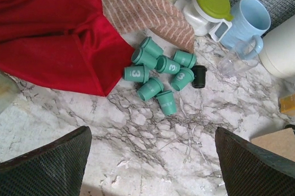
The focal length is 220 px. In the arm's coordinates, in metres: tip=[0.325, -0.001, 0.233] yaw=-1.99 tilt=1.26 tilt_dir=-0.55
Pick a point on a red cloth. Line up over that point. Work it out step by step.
Red cloth: at (41, 25)
Going straight down, the gripper lands at: (94, 161)
Offset right in the image: about -0.108 m
Offset up in the image: about 0.209 m
Image right, in the arm's axes = (cos(yaw), sin(yaw)) = (cos(-1.99), sin(-1.99)) = (-0.407, -0.913)
Image up, in the arm's axes = (-sin(yaw), cos(yaw)) = (0.913, -0.407)
Move = offset right * image right + offset up * image up = -0.108 * (-0.407, -0.913) + 0.209 * (0.913, -0.407) = (0.235, 0.014) m
Goal = tip + move = (0.325, -0.001) + (0.235, 0.014) = (0.560, 0.013) m
Distance to move = sqrt(0.235^2 + 0.014^2) = 0.235 m
Already lined up (within 0.02 m)? 0.235 >= 0.02, so no
